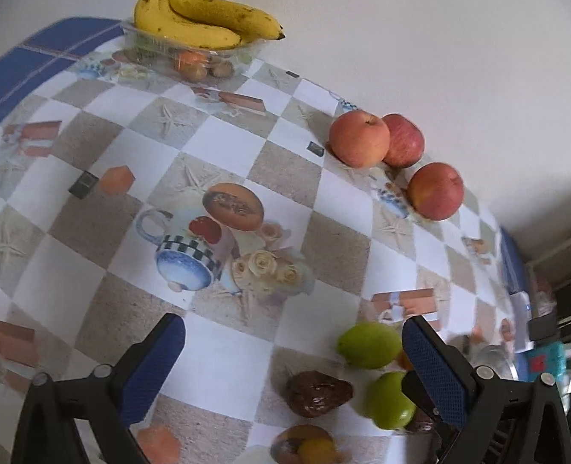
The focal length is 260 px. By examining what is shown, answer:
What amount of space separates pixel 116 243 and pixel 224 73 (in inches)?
9.75

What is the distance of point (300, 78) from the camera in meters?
0.364

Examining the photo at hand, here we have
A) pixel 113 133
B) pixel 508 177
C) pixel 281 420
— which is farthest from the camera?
pixel 508 177

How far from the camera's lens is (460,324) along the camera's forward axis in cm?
25.5

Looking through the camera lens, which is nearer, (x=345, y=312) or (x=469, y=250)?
(x=345, y=312)

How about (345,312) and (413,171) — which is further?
(413,171)

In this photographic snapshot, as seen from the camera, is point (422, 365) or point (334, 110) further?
point (334, 110)

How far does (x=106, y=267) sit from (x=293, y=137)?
0.229 meters

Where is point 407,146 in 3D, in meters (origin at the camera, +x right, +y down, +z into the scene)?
(0.160, -0.114, 0.307)

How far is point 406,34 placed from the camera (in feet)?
0.878

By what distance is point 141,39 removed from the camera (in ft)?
0.744

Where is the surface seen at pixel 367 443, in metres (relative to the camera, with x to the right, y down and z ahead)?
(0.068, 0.178, 0.159)

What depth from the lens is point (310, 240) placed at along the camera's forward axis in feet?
0.741

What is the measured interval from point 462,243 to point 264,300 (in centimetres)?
32.9

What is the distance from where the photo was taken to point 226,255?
194 millimetres

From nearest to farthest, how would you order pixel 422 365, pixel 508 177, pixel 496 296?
pixel 422 365, pixel 496 296, pixel 508 177

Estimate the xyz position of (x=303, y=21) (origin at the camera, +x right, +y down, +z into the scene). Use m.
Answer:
(0.024, -0.311, 0.293)

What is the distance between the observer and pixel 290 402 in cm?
14.5

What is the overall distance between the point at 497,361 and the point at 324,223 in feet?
1.013

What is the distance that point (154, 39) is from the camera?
0.719 ft

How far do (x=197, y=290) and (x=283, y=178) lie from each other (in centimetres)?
13.0

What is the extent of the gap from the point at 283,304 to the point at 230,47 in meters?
0.285

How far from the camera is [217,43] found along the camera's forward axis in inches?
9.27
